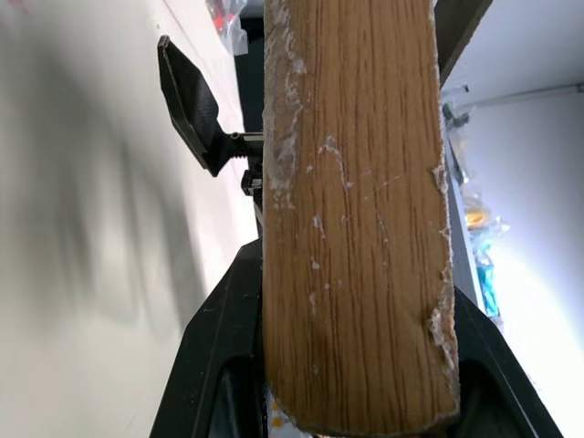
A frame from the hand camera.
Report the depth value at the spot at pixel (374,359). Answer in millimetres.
Approximately 56 millimetres.

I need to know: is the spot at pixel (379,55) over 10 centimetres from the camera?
No.

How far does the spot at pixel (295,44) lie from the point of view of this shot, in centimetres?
Approximately 6.3 centimetres.

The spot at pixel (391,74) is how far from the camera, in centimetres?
Approximately 6.1 centimetres.

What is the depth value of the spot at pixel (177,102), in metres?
Approximately 0.143 metres.

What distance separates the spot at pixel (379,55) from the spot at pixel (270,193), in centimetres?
Approximately 3.0 centimetres.

